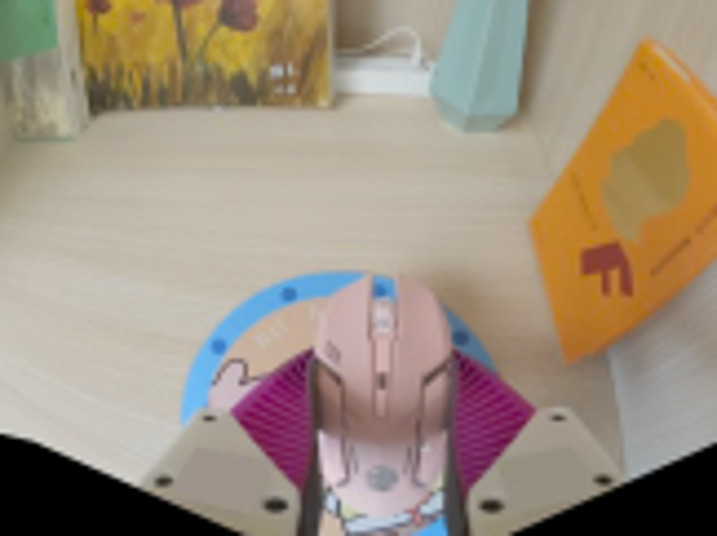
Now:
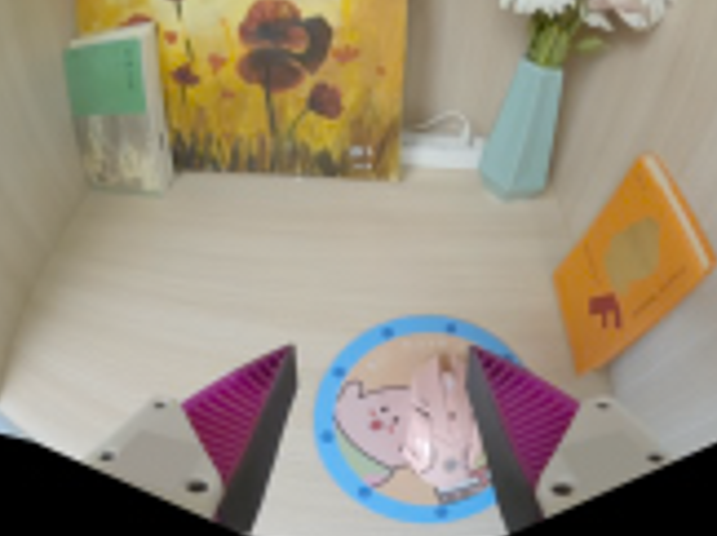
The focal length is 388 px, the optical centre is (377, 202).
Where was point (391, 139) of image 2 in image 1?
[317, 53]
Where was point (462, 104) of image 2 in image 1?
[415, 21]
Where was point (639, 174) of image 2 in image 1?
[644, 62]
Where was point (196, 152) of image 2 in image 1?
[109, 89]
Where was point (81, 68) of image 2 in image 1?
[7, 13]
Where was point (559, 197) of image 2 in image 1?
[537, 129]
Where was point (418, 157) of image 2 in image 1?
[357, 82]
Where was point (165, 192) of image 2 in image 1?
[78, 136]
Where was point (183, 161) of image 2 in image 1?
[98, 101]
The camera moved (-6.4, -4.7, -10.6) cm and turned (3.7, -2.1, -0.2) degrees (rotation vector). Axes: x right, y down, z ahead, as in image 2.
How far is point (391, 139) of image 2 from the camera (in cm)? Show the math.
Same point in image 1: (317, 53)
Lens distortion: too large to triangulate
Depth by eye: about 49.1 cm
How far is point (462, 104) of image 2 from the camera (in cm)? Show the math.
Same point in image 1: (415, 21)
Lens distortion: too large to triangulate
Depth by eye: about 56.2 cm
